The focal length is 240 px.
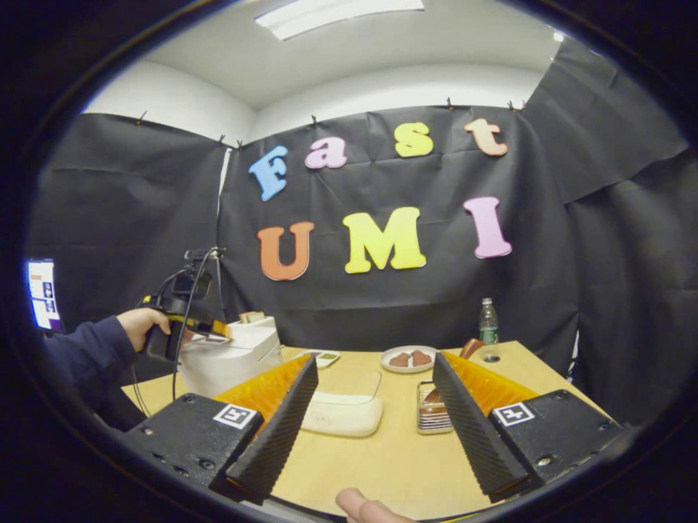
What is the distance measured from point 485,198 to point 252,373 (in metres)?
1.10

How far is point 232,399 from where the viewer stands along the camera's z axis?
0.08 m

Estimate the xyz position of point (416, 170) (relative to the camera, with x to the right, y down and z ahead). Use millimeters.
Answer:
(316, -501, 1005)

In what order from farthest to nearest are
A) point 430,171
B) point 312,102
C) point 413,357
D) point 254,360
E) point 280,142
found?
1. point 312,102
2. point 280,142
3. point 430,171
4. point 413,357
5. point 254,360

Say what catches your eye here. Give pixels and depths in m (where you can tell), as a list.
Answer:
- rice box (345,407): 0.335 m
- rice cooker (232,356): 0.392 m
- small dish (323,356): 0.820 m
- screen (41,294)

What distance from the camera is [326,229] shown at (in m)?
1.08

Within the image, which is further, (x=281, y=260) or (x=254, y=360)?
(x=281, y=260)

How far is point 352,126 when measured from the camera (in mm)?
1117

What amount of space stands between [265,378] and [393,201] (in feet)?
3.38

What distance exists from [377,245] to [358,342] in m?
0.49

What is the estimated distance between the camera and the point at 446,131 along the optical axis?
987mm

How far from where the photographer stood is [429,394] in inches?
13.99

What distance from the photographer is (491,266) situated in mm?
832

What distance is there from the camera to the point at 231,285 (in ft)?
3.82

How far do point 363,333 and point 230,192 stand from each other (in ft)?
3.77

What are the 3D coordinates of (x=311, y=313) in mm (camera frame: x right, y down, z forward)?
(-174, 268, 1033)

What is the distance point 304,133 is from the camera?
1182 mm

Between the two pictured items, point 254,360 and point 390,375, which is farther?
point 390,375
